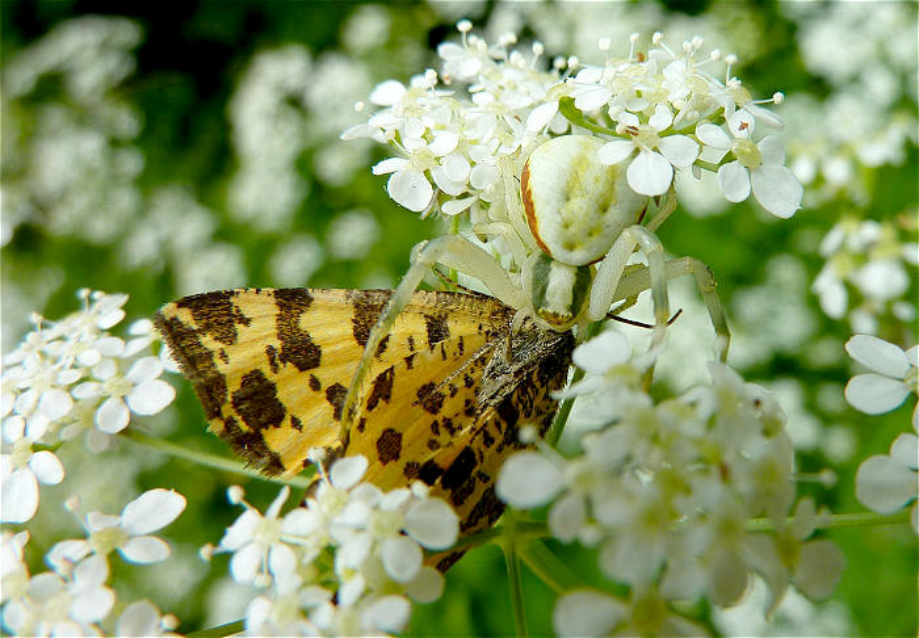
How far apart are the white crab spider at (563, 248) and the white flower cluster at (579, 100) in real space, point to point? Give it in cm.
0.8 cm
Is the gap between the camera and the white crab spider at (563, 248) smaller than 2 cm? (yes/no)
no
Estimate how far from the lens the white flower cluster at (579, 100) is. Give it in cm.
6.0 cm
Distance of the surface at (468, 173) relative to the surface at (661, 138)? Give it in cm.
1.0 cm
distance from the surface at (517, 87) to the surface at (331, 340)? Give it in cm.
1.8 cm
How far from the camera would you say the surface at (468, 173) is? Give it in cm.
6.3 cm
How far is the surface at (331, 340) from me, looking through this camera? Give it in cm.
6.1 cm
